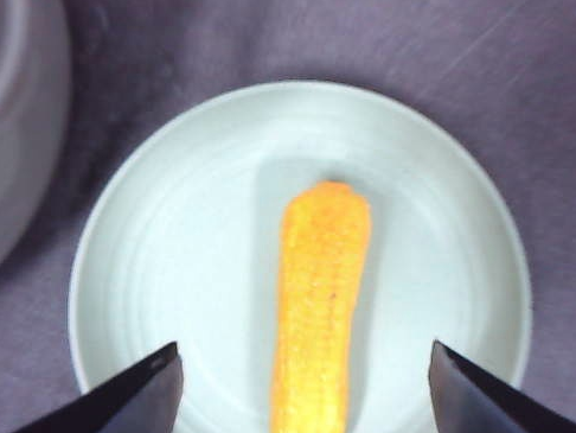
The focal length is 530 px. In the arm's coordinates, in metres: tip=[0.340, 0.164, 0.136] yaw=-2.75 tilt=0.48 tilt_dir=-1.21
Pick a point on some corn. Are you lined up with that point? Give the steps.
Corn: pixel (320, 326)
Where the gripper would land: (300, 338)
Gap right in the picture ≈ 0.007 m
Gap up in the picture ≈ 0.005 m
Picture right, in the arm's axes = (cos(yaw), sin(yaw)) = (cos(-2.75), sin(-2.75)) = (-0.924, -0.382)
Picture up, in the arm's axes = (-sin(yaw), cos(yaw)) = (0.382, -0.924)
Move = gap right × picture right + gap up × picture up = 0.007 × (-0.924, -0.382) + 0.005 × (0.382, -0.924) = (-0.005, -0.007) m
New position = tip + move = (0.340, 0.164) + (-0.005, -0.007) = (0.335, 0.157) m
Length of the move = √((-0.005)² + (-0.007)²) = 0.009 m
Lined up (within 0.02 m)? 0.009 < 0.02, so yes
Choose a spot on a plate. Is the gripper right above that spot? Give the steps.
Plate: pixel (157, 255)
Where the gripper would land: (300, 338)
Gap right in the picture ≈ -0.068 m
Gap up in the picture ≈ 0.036 m
Picture right, in the arm's axes = (cos(yaw), sin(yaw)) = (cos(-2.75), sin(-2.75)) = (-0.924, -0.382)
Picture up, in the arm's axes = (-sin(yaw), cos(yaw)) = (0.382, -0.924)
Move = gap right × picture right + gap up × picture up = -0.068 × (-0.924, -0.382) + 0.036 × (0.382, -0.924) = (0.077, -0.007) m
New position = tip + move = (0.340, 0.164) + (0.077, -0.007) = (0.417, 0.157) m
Length of the move = √(0.077² + (-0.007)²) = 0.077 m
Lined up (within 0.02 m)? 0.077 ≥ 0.02, so no
